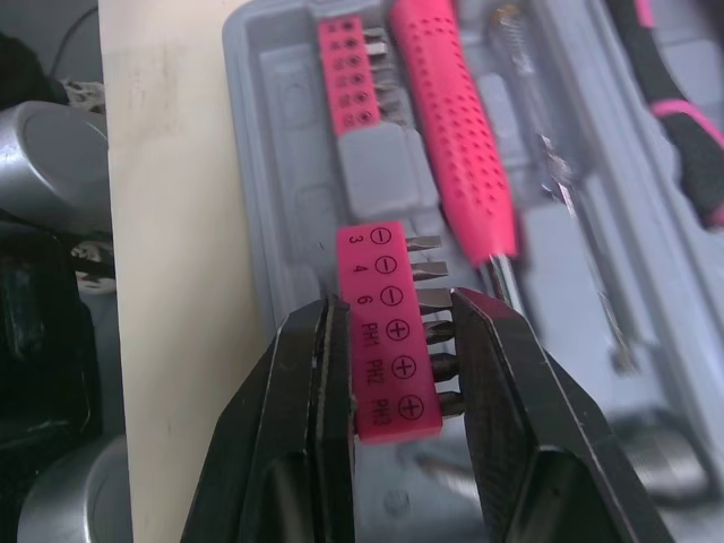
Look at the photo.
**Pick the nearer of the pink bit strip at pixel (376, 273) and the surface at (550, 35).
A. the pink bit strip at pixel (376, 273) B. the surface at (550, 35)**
A.

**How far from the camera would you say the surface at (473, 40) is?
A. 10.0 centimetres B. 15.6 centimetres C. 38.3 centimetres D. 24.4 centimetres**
B.

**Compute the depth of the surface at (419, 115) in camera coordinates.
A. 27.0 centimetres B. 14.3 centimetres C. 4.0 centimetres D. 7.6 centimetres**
B.

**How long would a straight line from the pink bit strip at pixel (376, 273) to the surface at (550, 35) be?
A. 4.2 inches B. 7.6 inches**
A.

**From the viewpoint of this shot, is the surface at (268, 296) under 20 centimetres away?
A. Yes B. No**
A.

